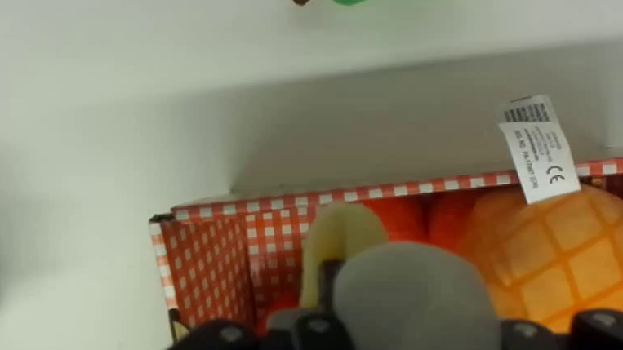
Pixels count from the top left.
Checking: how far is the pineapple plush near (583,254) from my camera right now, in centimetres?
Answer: approx. 24.7 cm
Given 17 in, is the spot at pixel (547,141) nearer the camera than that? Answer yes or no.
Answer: yes
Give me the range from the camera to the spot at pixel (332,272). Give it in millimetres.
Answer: approx. 157 mm
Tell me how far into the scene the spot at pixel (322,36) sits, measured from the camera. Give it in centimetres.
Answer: approx. 34.7 cm
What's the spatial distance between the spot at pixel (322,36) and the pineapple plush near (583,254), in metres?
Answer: approx. 0.179 m
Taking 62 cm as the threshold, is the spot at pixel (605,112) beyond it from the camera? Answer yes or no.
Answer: no
